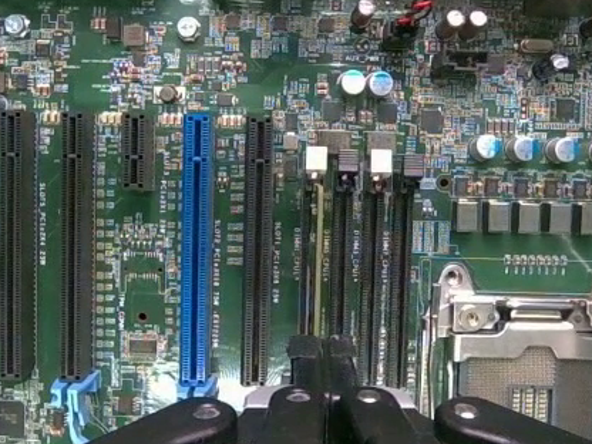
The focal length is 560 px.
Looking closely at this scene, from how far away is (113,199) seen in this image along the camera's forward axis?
19.3 cm

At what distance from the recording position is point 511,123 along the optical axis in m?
0.19

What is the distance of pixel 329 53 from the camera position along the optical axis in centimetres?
18.8

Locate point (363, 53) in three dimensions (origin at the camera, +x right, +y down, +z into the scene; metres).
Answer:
(0.023, -0.058, 0.188)

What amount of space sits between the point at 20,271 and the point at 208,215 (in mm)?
67

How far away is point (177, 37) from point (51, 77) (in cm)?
4.5

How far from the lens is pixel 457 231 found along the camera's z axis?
0.620 feet

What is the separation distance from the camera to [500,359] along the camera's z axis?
19.6 cm

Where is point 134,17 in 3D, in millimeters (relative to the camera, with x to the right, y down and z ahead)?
(-55, -70, 186)

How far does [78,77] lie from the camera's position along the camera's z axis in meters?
0.19

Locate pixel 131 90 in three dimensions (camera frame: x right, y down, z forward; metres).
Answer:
(-0.056, -0.045, 0.189)

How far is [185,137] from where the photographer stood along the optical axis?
18.2cm

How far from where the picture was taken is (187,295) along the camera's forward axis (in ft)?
0.62

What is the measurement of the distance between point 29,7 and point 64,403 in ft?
0.44

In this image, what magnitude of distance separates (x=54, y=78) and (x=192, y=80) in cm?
4.8

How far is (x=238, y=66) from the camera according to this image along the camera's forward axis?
0.19 meters

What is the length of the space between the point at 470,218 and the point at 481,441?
0.10 metres

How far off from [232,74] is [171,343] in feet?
0.31
